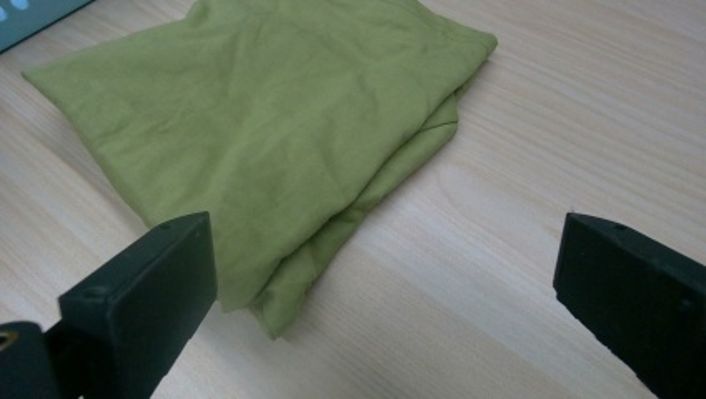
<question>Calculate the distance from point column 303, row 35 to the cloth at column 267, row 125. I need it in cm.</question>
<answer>7.7 cm.</answer>
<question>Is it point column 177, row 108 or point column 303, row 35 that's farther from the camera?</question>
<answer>Point column 303, row 35.</answer>
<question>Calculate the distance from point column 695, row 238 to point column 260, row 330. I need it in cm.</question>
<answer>23.0 cm.</answer>
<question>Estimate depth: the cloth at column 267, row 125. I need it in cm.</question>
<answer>20.4 cm.</answer>
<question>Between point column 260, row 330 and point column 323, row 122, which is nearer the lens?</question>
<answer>Point column 260, row 330.</answer>
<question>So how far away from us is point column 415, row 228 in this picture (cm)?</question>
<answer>19.1 cm.</answer>
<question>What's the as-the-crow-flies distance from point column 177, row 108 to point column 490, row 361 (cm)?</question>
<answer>20.2 cm.</answer>
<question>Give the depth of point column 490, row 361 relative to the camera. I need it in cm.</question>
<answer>16.0 cm.</answer>
